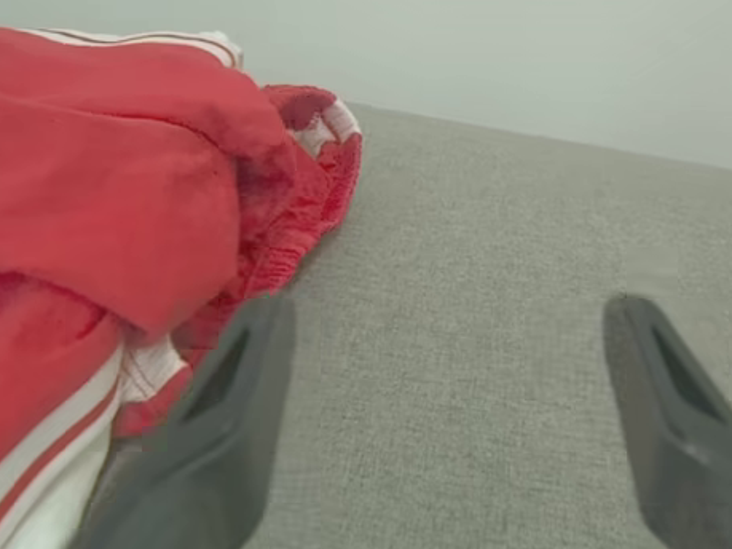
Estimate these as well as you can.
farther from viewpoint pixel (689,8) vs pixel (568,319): pixel (689,8)
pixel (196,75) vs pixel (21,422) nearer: pixel (21,422)
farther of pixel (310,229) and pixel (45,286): pixel (310,229)
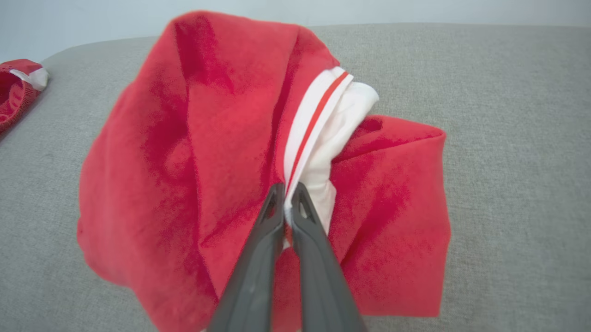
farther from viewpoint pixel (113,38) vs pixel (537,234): pixel (113,38)
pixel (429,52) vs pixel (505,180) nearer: pixel (505,180)
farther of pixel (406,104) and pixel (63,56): pixel (63,56)
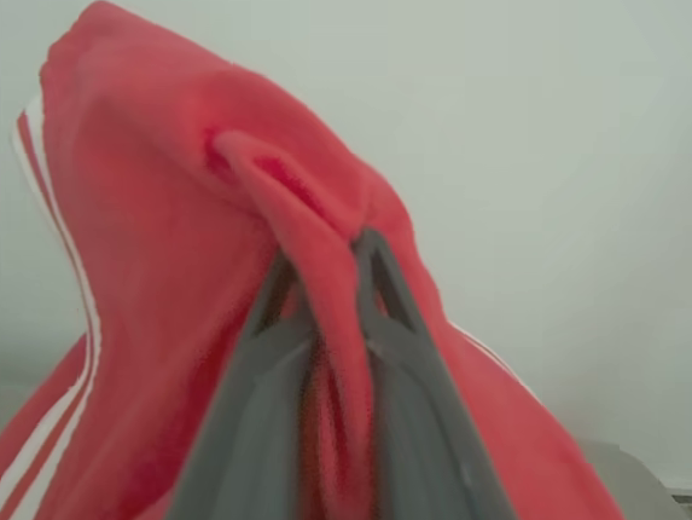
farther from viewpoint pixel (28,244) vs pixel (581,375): pixel (581,375)
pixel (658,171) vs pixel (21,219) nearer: pixel (21,219)
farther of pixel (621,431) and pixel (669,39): pixel (621,431)
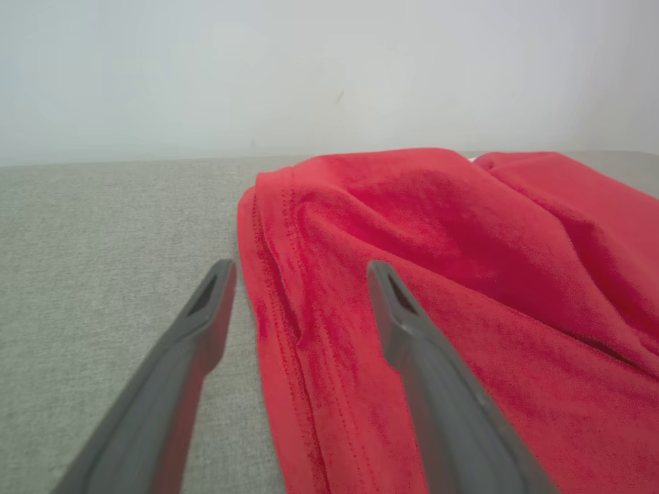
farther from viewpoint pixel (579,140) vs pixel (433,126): pixel (579,140)
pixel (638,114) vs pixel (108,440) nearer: pixel (108,440)
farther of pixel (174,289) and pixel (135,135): pixel (135,135)
